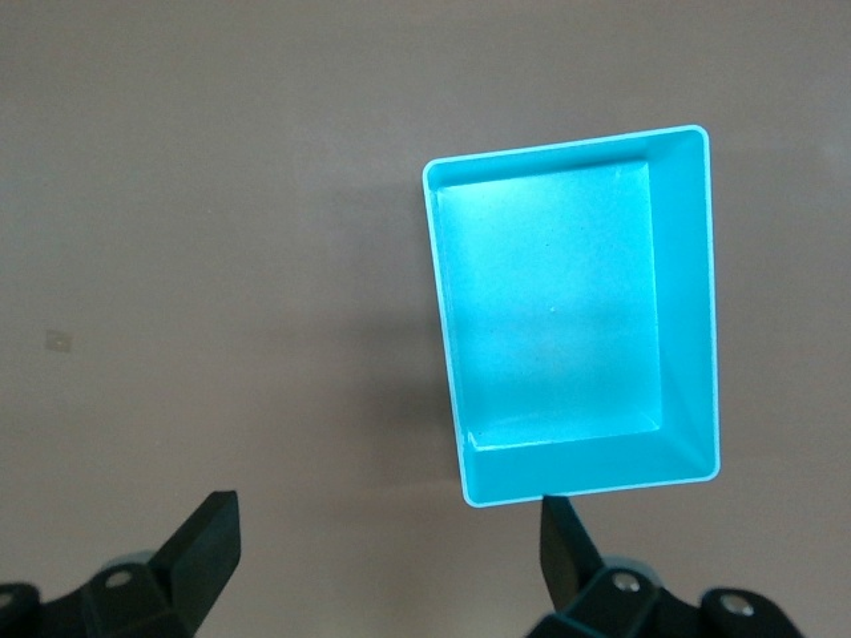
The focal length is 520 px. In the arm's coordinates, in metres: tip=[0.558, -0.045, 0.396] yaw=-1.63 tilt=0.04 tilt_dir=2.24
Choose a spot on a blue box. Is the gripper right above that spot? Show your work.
Blue box: pixel (572, 249)
Spot straight below the gripper: (424, 325)
Offset right in the picture ~ 0.156 m
Offset up in the picture ~ 0.079 m
Picture right, in the arm's axes = (cos(yaw), sin(yaw)) = (cos(-1.63), sin(-1.63)) = (-0.059, -0.998)
Picture up, in the arm's axes = (-sin(yaw), cos(yaw)) = (0.998, -0.059)
Move = offset right * picture right + offset up * picture up = 0.156 * (-0.059, -0.998) + 0.079 * (0.998, -0.059) = (0.070, -0.160) m
New position = tip + move = (0.558, -0.045) + (0.070, -0.160) = (0.628, -0.205) m
Distance to move = sqrt(0.070**2 + (-0.160)**2) = 0.175 m
Lined up (within 0.02 m)? 0.175 >= 0.02, so no
